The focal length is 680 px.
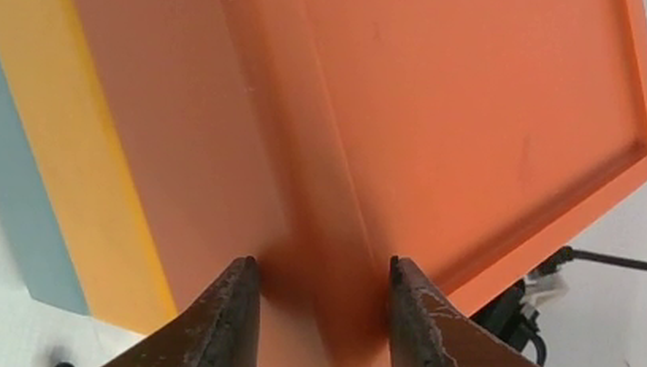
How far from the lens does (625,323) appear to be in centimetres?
65.7

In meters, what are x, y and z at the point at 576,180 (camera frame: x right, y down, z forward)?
(0.074, -0.001, 0.198)

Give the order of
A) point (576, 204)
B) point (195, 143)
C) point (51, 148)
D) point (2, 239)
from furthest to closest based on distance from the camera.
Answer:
1. point (2, 239)
2. point (51, 148)
3. point (576, 204)
4. point (195, 143)

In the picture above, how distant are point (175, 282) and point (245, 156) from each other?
0.192 ft

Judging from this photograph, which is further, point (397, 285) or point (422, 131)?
point (422, 131)

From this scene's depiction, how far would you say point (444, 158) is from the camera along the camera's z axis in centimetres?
16.3

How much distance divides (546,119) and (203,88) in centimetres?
10.0

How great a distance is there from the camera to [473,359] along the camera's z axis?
0.088 metres

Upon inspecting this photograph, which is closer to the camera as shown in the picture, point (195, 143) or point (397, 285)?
point (397, 285)

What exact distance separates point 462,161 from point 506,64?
32mm

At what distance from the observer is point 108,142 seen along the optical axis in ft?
0.599

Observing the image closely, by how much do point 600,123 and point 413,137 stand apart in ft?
0.268

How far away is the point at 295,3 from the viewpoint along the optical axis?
0.428ft

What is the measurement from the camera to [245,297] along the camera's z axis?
122 millimetres

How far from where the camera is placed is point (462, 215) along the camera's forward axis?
16.6 centimetres

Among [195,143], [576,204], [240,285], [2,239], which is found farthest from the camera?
[2,239]

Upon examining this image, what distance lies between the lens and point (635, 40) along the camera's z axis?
0.214 metres

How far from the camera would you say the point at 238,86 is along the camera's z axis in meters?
0.131

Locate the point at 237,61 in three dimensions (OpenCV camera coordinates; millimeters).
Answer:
(-16, -23, 129)

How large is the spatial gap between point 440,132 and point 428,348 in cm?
7.7

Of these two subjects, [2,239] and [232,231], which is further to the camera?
[2,239]

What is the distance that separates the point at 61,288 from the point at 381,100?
205mm

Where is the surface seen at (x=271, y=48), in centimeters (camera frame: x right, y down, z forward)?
(-1.0, -2.5, 12.8)
